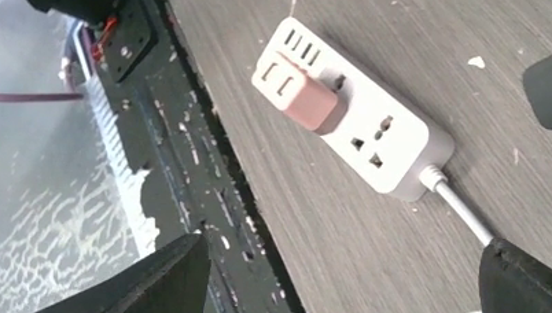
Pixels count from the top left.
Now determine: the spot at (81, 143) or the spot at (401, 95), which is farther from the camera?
the spot at (81, 143)
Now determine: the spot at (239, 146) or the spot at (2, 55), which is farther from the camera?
the spot at (2, 55)
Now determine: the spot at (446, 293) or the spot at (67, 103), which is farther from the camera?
the spot at (67, 103)
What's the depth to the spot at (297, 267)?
41.4 centimetres
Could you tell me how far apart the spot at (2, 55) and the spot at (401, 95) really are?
66.3 centimetres
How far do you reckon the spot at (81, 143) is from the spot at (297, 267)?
33.6 centimetres
